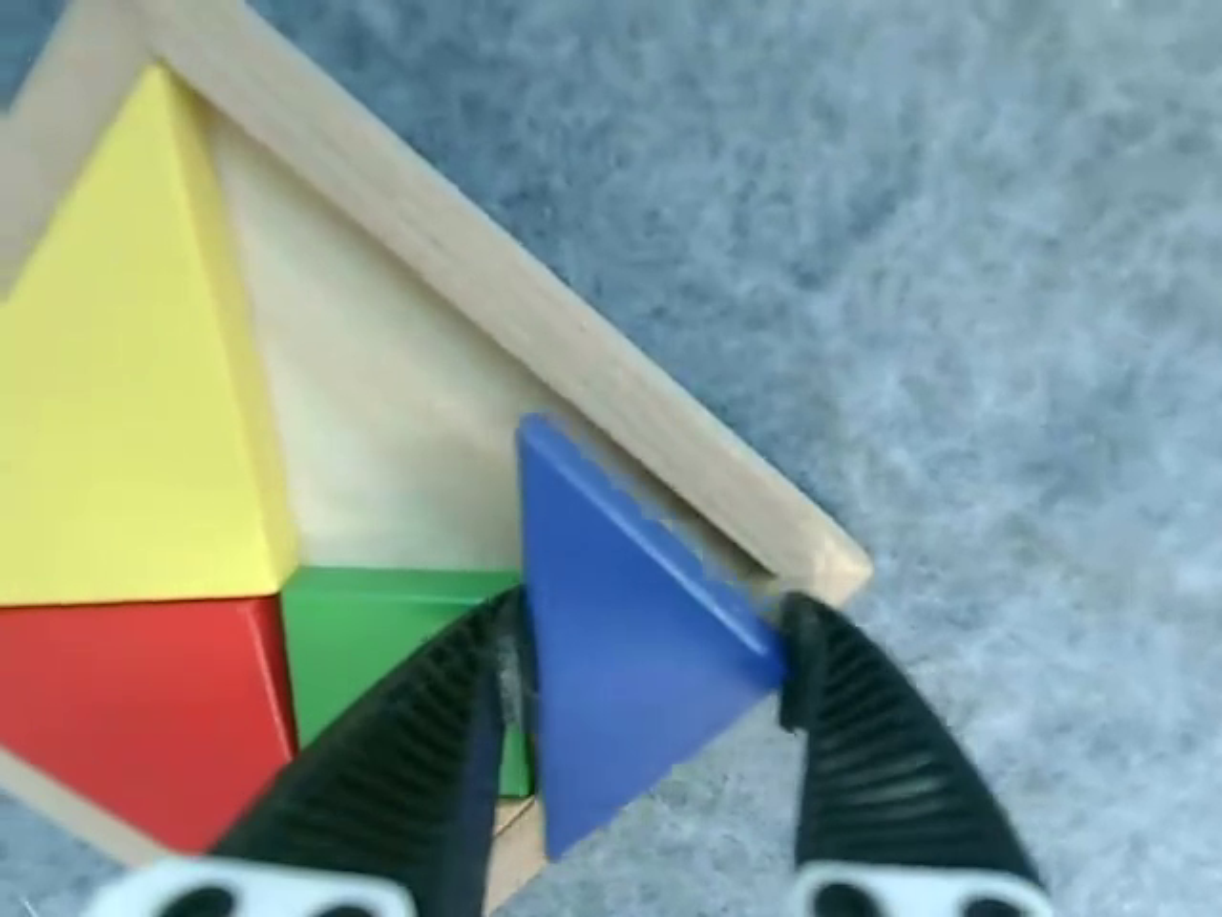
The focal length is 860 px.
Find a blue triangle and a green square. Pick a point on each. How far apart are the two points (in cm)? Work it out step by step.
Blue triangle: pixel (655, 654), depth ≈ 11.1 cm
Green square: pixel (354, 621), depth ≈ 12.3 cm
Gap across the image ≈ 4.3 cm
Depth gap = 12.3 - 11.1 = 1.2 cm
Total distance = √(gap across the image² + depth gap²) = √(4.3² + 1.2²) = 4.5 cm
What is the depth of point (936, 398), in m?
0.12
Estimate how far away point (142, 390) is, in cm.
11.2
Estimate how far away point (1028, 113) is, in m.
0.11
